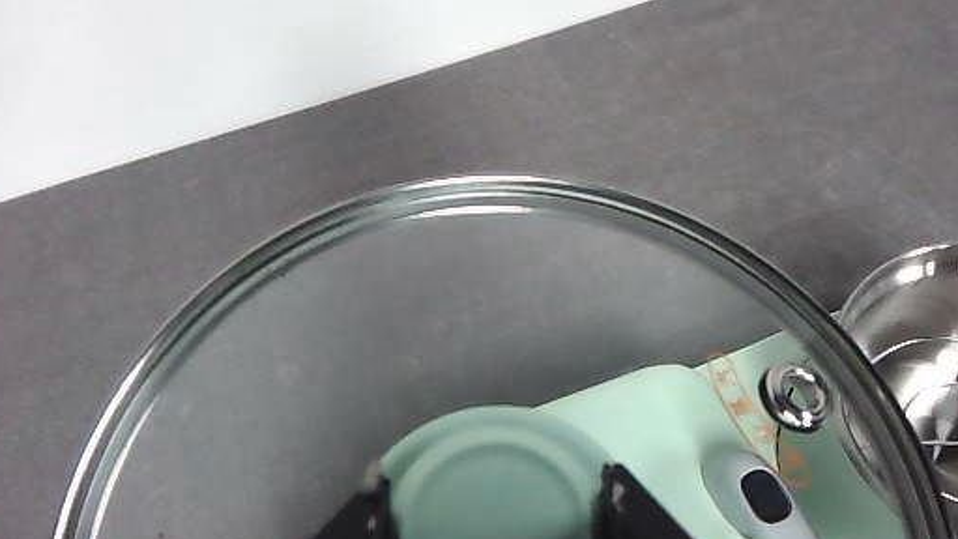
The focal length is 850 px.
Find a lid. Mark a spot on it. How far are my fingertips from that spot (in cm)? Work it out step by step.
Where the fingertips would meet: at (503, 500), depth: about 12.3 cm
Lid: at (588, 309), depth: about 53.5 cm
Forward = object depth - fingertip depth = 53.5 - 12.3 = 41.2 cm
Right of the fingertips: about 5.7 cm
Down from the fingertips: about -2.1 cm
Straight-line distance = sqrt(forward^2 + right^2 + down^2) = sqrt(41.2^2 + 5.7^2 + (-2.1)^2) = 41.6 cm
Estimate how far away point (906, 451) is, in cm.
14.9
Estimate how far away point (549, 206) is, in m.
0.17
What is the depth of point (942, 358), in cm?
43.0
